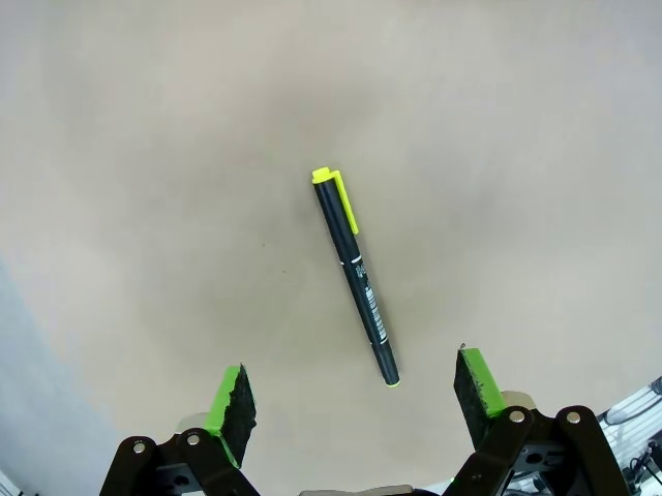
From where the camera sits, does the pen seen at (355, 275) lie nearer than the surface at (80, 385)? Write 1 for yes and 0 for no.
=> 1
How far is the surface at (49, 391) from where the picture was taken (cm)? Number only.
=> 24.5
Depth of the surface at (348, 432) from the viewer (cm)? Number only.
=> 23.9
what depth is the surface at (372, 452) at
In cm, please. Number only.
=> 24.6
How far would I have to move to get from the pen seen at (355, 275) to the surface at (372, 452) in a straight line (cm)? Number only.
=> 14.8
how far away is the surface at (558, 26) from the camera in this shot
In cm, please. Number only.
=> 14.8
